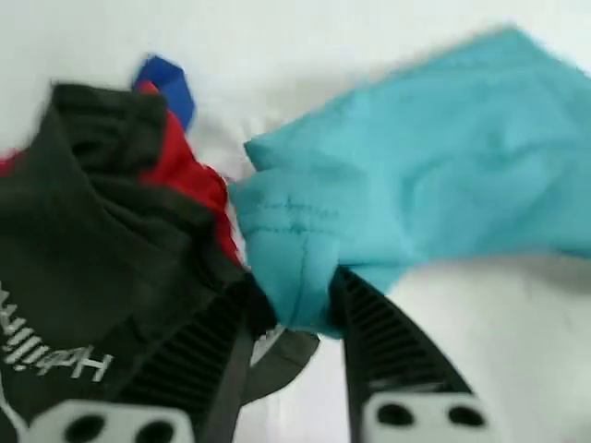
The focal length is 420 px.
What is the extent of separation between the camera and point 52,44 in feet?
0.982

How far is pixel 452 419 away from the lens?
7.4 cm

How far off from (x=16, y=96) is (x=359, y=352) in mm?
322

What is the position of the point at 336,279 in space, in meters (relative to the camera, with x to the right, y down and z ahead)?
(0.013, 0.018, 0.127)

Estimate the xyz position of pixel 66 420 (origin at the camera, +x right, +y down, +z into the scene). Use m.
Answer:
(-0.038, 0.033, 0.070)

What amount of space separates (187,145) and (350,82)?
0.378ft

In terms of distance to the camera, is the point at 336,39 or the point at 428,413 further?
the point at 336,39

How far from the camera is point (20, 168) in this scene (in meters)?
0.207

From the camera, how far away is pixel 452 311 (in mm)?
270

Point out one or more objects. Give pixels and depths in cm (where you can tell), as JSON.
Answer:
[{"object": "dark shirt", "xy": [91, 250], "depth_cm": 19.8}, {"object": "teal shirt", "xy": [443, 157]}, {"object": "blue shirt", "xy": [166, 82], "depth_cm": 25.5}, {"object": "red shirt", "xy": [185, 175], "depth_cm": 23.0}]

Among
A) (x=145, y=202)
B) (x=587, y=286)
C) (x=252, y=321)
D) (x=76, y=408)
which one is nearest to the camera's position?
(x=76, y=408)

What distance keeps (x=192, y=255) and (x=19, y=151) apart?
103mm

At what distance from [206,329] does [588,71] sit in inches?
11.31

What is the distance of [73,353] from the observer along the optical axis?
0.729ft

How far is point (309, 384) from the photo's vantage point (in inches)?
11.01

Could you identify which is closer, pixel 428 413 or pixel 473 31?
pixel 428 413

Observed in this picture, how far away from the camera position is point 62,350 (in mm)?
213

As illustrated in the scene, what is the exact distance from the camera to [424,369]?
86 millimetres
